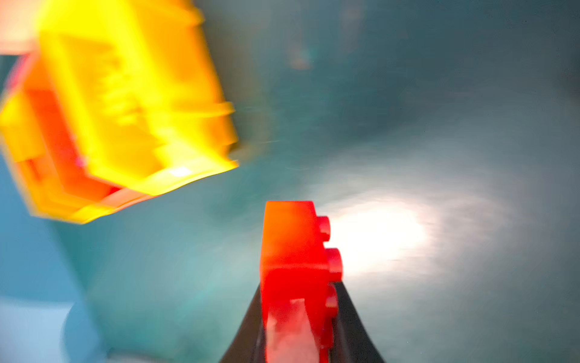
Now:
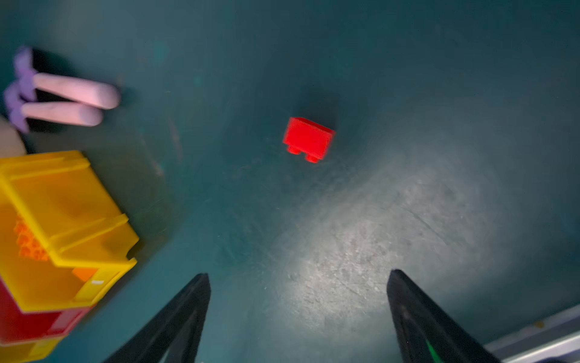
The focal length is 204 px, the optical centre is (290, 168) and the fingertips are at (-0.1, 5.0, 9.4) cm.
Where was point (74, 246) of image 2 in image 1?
[180, 117]
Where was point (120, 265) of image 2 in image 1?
[219, 162]
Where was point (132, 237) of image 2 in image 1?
[228, 135]
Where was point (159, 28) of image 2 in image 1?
out of view
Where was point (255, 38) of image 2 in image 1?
out of view
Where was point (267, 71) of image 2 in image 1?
out of view
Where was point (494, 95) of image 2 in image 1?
out of view
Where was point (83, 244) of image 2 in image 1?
[186, 120]
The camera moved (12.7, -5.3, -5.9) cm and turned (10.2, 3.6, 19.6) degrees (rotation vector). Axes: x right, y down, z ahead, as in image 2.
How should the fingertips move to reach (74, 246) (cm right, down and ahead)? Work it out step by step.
In image 1: (180, 117)
Lens distortion: small
With the camera's turn undone = (180, 117) rotated by (-10.2, -3.6, -19.6) degrees = (160, 195)
Parallax in x = 160 - 74 = 86 px
Pixels from centre = 160 - 290 = -130 px
Depth = (focal length * move right - pixels from centre * move ahead) / parallax = (204 * 12.7 - (-130) * (-5.9)) / 86 = (2590.8 - 767) / 86 = 1823.8 / 86 = 21.2 cm
Right of the camera ~ -22.6 cm
Down from the camera ~ 7.6 cm
From the fingertips = (right, down, depth) - fingertips = (-22.6, 7.6, 21.2) - (-0.1, 5.0, 9.4) = (-22.5, 2.6, 11.8) cm
Between the fingers? no
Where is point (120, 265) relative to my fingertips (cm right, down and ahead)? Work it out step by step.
In image 1: (219, 162)
Lens distortion: small
With the camera's turn undone = (219, 162) rotated by (-10.2, -3.6, -19.6) degrees = (211, 226)
Parallax in x = 211 - 120 = 91 px
Pixels from centre = 211 - 290 = -79 px
Depth = (focal length * move right - pixels from centre * move ahead) / parallax = (204 * 12.7 - (-79) * (-5.9)) / 91 = (2590.8 - 466.1) / 91 = 2124.7 / 91 = 23.3 cm
Right of the camera ~ -19.5 cm
Down from the camera ~ 10.4 cm
From the fingertips = (right, down, depth) - fingertips = (-19.5, 10.4, 23.3) - (-0.1, 5.0, 9.4) = (-19.4, 5.4, 13.9) cm
Between the fingers? no
